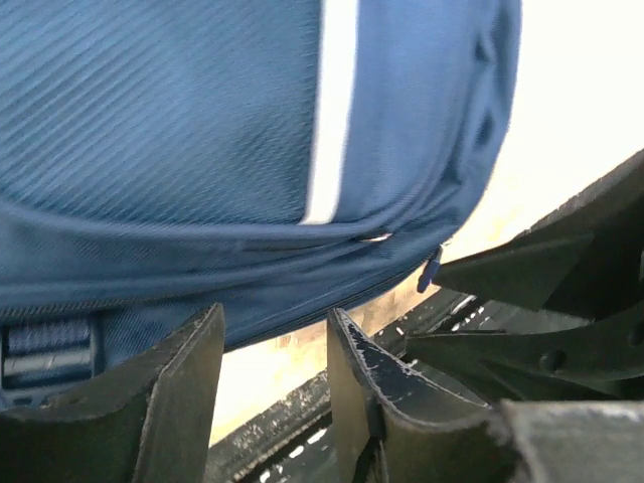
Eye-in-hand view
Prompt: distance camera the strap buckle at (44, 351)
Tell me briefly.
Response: 0.144 meters or so.

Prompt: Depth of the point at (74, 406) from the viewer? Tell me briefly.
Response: It's about 0.065 meters away.

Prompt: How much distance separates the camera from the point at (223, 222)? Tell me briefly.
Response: Roughly 0.122 meters.

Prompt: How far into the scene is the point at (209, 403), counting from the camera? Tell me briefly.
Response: Somewhere near 0.115 meters.

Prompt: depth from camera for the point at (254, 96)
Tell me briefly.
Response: Its depth is about 0.120 meters.

